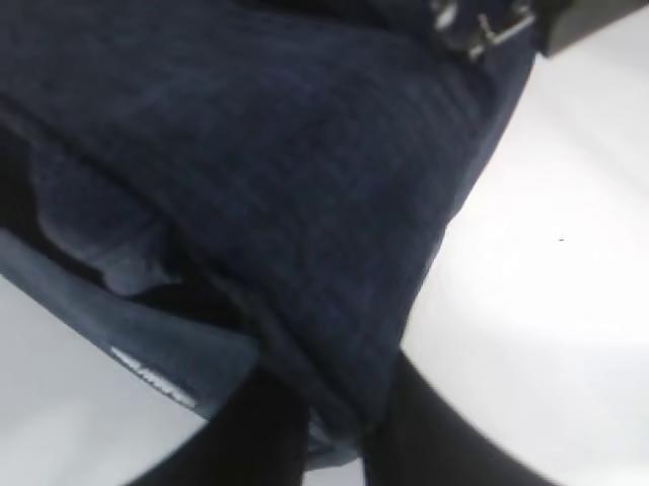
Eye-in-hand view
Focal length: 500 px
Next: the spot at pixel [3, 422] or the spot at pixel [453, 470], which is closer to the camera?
spot at pixel [453, 470]
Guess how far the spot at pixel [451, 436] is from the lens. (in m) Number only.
0.072
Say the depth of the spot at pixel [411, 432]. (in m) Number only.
0.074
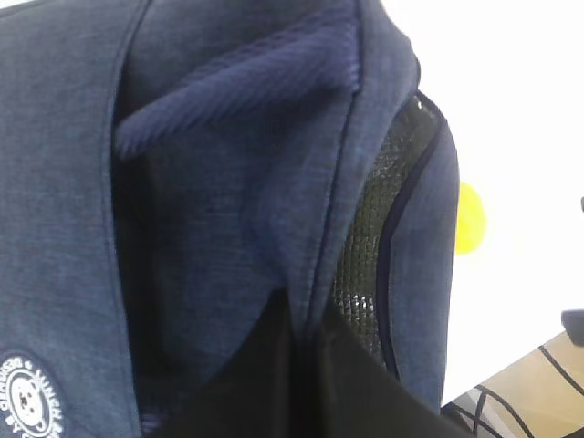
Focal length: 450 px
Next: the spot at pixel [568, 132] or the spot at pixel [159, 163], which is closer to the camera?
spot at pixel [159, 163]
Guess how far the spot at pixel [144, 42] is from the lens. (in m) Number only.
0.119
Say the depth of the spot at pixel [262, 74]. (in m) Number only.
0.103
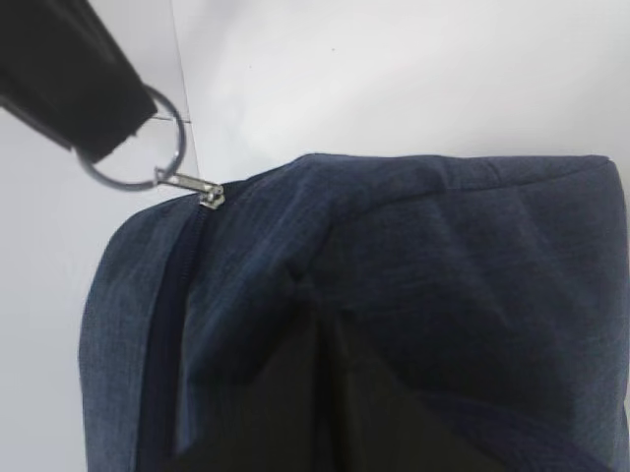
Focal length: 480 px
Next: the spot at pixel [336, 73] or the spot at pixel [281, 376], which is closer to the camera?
spot at pixel [281, 376]
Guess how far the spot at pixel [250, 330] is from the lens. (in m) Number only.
0.107
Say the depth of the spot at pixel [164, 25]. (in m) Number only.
0.548
